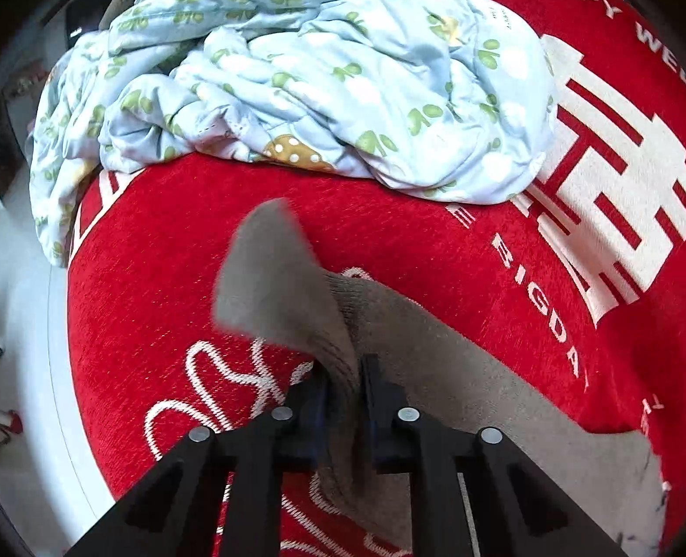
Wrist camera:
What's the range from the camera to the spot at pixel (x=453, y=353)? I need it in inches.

About 5.2 in from the camera.

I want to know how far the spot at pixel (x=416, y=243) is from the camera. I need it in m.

Looks like 0.177 m.

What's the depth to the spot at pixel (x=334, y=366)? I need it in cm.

Somewhere near 10.0 cm.

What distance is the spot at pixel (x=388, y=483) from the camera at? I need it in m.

It's about 0.094 m away.

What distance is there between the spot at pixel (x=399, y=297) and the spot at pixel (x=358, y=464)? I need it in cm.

That's roughly 8.8 cm.

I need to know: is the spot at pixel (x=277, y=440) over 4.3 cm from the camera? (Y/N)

Y

